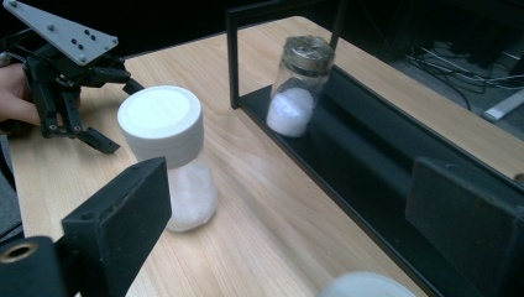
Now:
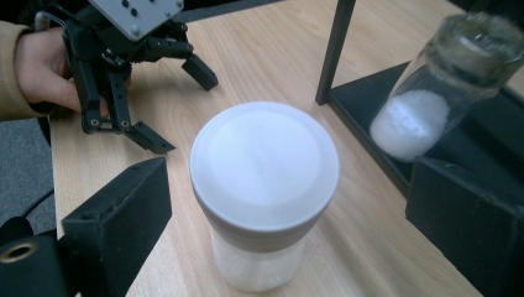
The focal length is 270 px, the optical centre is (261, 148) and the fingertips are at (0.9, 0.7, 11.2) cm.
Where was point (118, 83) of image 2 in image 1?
[70, 99]
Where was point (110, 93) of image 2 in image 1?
[64, 107]
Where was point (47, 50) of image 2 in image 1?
[9, 80]
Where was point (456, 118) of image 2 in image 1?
[315, 101]
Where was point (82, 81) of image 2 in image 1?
[41, 97]
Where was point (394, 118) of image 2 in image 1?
[277, 107]
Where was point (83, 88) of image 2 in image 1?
[42, 102]
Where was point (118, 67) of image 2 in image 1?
[69, 87]
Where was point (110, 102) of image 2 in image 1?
[64, 114]
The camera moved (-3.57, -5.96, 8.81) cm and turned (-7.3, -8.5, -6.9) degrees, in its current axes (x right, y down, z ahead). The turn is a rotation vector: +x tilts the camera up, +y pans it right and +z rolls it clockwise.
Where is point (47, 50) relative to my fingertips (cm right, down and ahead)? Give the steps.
In image 1: (9, 80)
Lens distortion: small
Without the rotation = (9, 80) rotated by (7.3, 8.5, 6.9) degrees = (77, 26)
Shift in x = 77 - 47 = 30 px
Pixels from centre = 77 - 261 = -184 px
Depth = (focal length * move right - pixels from centre * move ahead) / shift = (270 * (-3.57) - (-184) * 8.81) / 30 = (-963.9 - (-1621.04)) / 30 = 657.14 / 30 = 21.9 cm
Right of the camera ~ -17.6 cm
Down from the camera ~ -8.1 cm
Offset = (right, down, depth) - fingertips = (-17.6, -8.1, 21.9) - (0.9, 0.7, 11.2) = (-18.5, -8.8, 10.7) cm
Between the fingers? no
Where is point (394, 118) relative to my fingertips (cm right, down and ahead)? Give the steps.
In image 1: (277, 107)
Lens distortion: small
Without the rotation = (277, 107) rotated by (7.3, 8.5, 6.9) degrees = (326, 74)
Shift in x = 326 - 394 = -68 px
Pixels from centre = 326 - 261 = 65 px
Depth = (focal length * move right - pixels from centre * move ahead) / shift = (270 * (-3.57) - 65 * 8.81) / (-68) = (-963.9 - 572.65) / (-68) = -1536.55 / (-68) = 22.6 cm
Right of the camera = (x - centre x) * depth / focal length = (394 - 261) * 22.6 / 270 = 11.1 cm
Down from the camera = (y - centre y) * depth / focal length = (118 - 148) * 22.6 / 270 = -2.5 cm
Offset = (right, down, depth) - fingertips = (11.1, -2.5, 22.6) - (0.9, 0.7, 11.2) = (10.2, -3.2, 11.4) cm
Between the fingers? no
